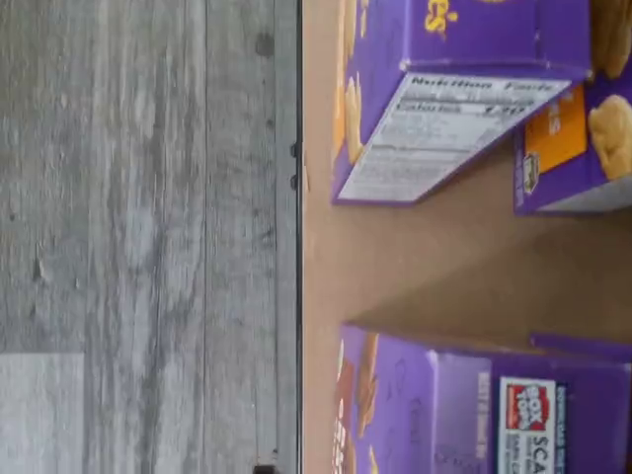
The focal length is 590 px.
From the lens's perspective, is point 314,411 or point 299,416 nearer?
point 314,411

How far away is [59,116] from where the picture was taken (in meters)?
0.40

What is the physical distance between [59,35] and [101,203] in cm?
11.9

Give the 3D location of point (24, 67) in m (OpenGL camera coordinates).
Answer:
(-0.201, 0.120, -0.400)

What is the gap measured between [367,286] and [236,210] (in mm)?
118

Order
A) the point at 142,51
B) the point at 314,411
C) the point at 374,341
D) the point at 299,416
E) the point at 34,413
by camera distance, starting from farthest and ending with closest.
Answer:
the point at 142,51
the point at 34,413
the point at 299,416
the point at 314,411
the point at 374,341

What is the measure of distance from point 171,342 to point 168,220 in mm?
80

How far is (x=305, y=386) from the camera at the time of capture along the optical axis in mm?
330

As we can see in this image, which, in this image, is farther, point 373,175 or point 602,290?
point 602,290

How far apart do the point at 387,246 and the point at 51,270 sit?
21.9 cm

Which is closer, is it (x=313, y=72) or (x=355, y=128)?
(x=355, y=128)

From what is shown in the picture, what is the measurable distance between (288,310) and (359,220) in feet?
0.31

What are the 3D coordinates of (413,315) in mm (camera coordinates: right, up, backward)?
(50, -38, -334)

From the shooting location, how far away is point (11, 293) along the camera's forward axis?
0.39 m

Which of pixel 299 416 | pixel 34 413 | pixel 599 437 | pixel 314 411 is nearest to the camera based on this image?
pixel 599 437

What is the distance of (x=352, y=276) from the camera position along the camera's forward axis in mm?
335

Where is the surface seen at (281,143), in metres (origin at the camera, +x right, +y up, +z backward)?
(-0.029, 0.072, -0.409)

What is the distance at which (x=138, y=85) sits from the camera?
0.41 meters

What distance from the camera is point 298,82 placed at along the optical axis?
1.242 feet

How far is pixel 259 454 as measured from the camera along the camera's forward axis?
389 millimetres

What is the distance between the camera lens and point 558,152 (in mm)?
288

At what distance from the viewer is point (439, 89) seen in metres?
0.15

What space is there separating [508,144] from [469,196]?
37 mm
